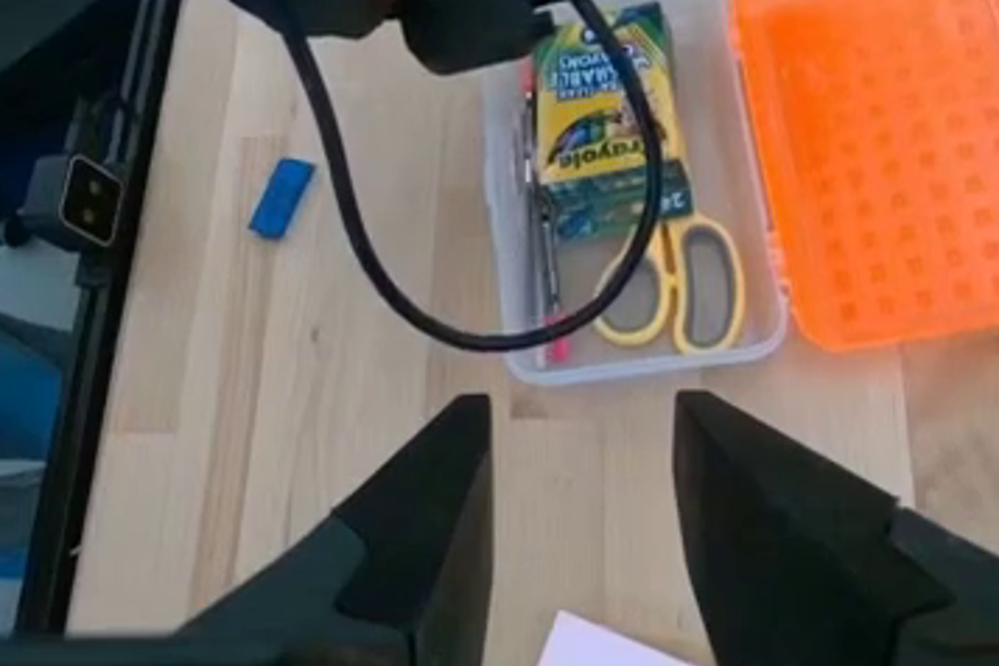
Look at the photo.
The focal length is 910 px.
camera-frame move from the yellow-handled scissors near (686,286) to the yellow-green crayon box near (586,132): 50 millimeters left, 77 millimeters up and 6 millimeters forward
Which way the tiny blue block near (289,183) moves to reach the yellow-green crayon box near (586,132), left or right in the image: right.
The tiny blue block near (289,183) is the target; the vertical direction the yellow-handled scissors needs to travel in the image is up.
